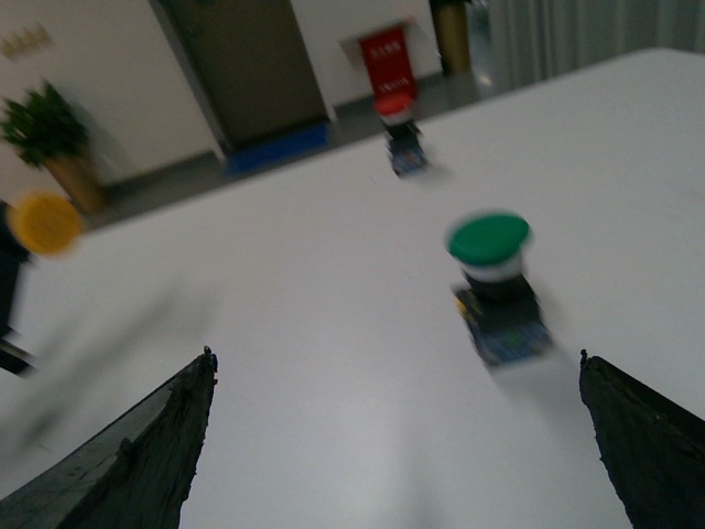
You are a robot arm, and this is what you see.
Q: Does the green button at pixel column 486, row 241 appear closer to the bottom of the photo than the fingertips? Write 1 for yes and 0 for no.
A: 0.
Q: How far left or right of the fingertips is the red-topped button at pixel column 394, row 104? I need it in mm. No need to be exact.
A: Right by 33 mm.
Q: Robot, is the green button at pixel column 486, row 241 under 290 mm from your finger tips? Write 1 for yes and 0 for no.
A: 1
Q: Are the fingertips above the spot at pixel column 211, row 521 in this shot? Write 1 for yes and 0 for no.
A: 1.
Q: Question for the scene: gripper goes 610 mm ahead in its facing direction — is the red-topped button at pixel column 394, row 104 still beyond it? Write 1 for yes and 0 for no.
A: 0
